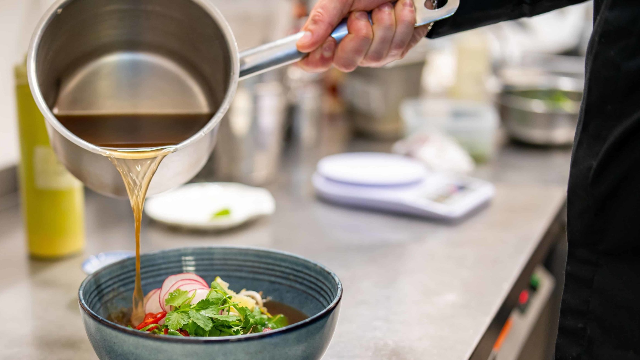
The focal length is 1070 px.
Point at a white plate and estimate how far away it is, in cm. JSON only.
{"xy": [209, 204], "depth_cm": 129.5}
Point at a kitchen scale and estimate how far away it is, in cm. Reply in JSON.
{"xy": [398, 186], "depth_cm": 136.2}
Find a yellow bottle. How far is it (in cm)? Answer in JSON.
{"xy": [45, 185], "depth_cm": 112.1}
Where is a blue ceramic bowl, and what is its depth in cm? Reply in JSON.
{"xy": [215, 355], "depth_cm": 82.1}
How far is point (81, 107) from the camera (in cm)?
99.8
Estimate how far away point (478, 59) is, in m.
1.780
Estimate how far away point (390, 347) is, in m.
0.976
